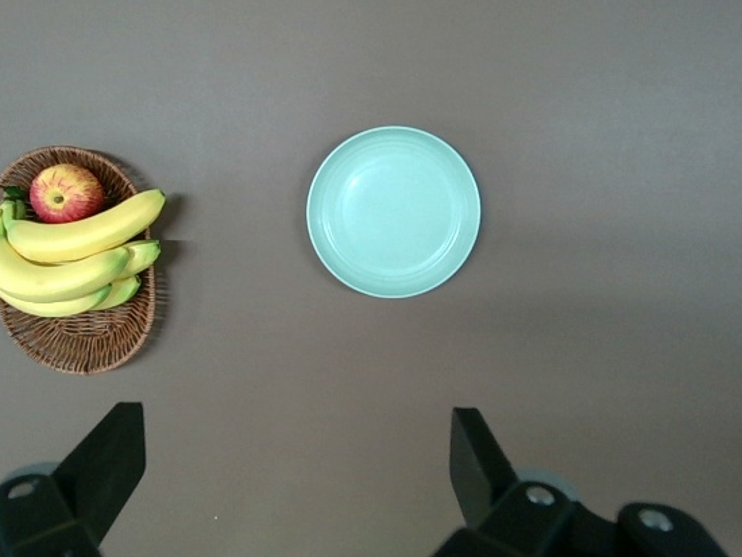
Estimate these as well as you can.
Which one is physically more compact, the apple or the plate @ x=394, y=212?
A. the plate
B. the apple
B. the apple
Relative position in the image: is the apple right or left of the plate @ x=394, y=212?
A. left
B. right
A. left
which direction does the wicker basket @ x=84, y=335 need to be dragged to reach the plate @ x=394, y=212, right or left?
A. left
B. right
B. right
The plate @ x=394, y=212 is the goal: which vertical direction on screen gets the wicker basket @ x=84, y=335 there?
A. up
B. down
A. up
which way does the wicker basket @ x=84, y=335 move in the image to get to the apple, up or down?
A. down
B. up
B. up
